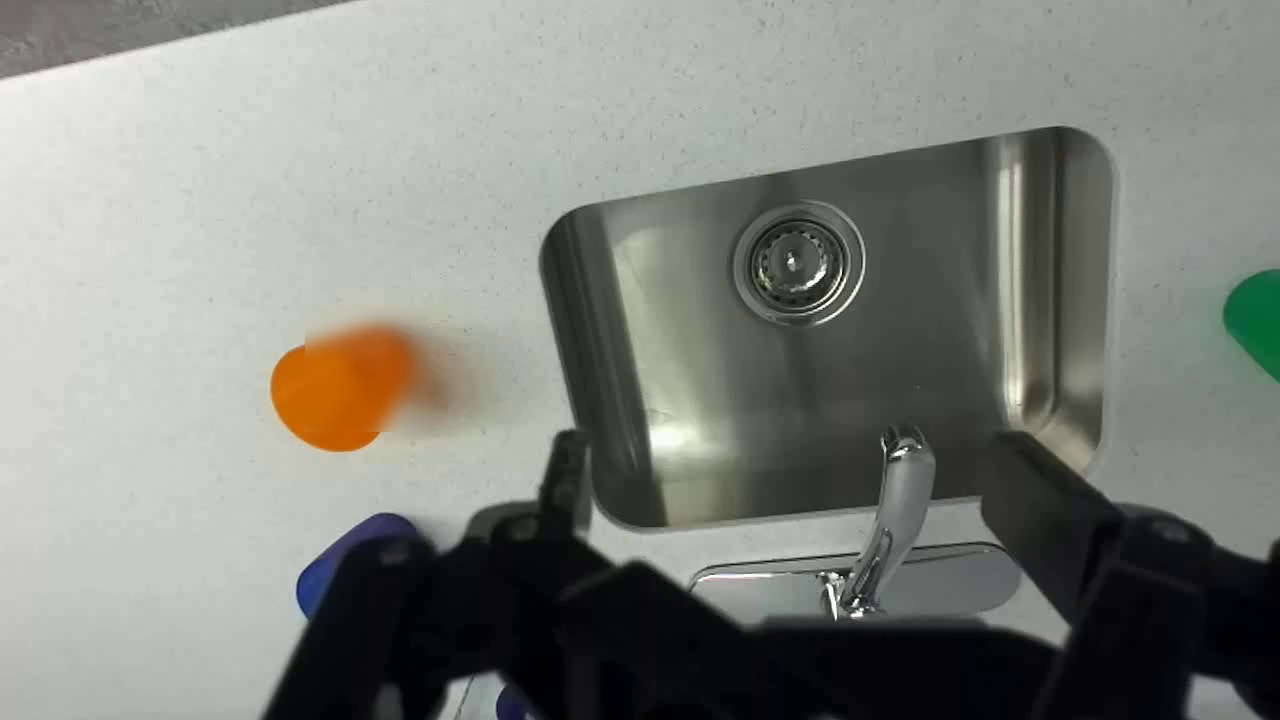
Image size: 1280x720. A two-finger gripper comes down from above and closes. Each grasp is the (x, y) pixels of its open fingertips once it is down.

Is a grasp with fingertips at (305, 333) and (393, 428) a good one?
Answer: Yes

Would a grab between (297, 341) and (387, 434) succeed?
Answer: Yes

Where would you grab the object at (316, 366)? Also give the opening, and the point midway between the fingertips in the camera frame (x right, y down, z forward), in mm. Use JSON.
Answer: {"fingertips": [[307, 332], [395, 426]], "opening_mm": 90, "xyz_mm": [-210, 13, 529]}

